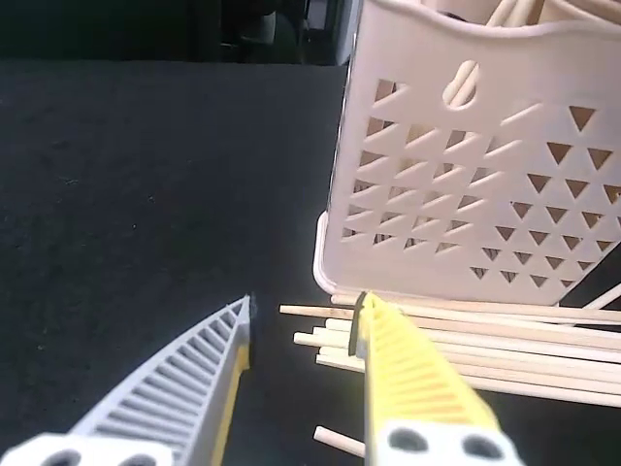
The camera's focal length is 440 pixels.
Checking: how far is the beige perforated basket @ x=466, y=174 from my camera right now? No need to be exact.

~18 cm

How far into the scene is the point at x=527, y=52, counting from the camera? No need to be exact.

~14 cm

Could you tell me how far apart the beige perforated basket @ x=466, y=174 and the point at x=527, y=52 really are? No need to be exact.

~5 cm

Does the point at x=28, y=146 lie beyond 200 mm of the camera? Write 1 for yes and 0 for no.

1

